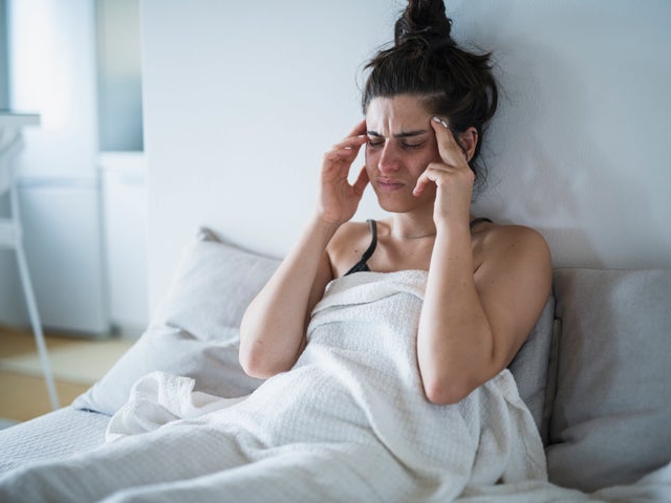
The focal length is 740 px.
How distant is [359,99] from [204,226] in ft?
2.00

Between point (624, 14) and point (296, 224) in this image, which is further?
point (296, 224)

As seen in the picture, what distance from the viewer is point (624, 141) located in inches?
62.0

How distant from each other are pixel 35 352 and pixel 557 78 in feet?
10.0

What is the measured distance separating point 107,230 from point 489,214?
264 cm

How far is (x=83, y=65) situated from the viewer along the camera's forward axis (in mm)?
3753

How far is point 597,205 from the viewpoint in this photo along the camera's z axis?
63.7 inches

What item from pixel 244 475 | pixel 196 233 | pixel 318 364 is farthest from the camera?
pixel 196 233

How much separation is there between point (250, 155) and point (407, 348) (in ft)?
3.01

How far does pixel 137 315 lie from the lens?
3.88m

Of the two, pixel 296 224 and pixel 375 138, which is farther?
pixel 296 224

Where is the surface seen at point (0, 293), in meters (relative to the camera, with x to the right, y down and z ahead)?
(-1.87, 0.24, 4.15)

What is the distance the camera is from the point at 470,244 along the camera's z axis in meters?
1.41

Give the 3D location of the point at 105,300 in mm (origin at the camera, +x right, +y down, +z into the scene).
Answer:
(-1223, 259, 3947)

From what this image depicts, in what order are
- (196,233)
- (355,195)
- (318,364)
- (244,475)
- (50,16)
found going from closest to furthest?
(244,475) < (318,364) < (355,195) < (196,233) < (50,16)

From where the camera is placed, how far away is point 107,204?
3853 millimetres

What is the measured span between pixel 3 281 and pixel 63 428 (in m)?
2.77

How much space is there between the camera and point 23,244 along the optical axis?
4.08 meters

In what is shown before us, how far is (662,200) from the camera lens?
1.56m

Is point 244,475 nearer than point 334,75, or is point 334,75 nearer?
point 244,475

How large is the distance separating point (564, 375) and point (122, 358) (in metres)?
1.09

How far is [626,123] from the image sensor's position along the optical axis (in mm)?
1570

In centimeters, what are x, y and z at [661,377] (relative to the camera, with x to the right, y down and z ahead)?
(59, 23, 134)
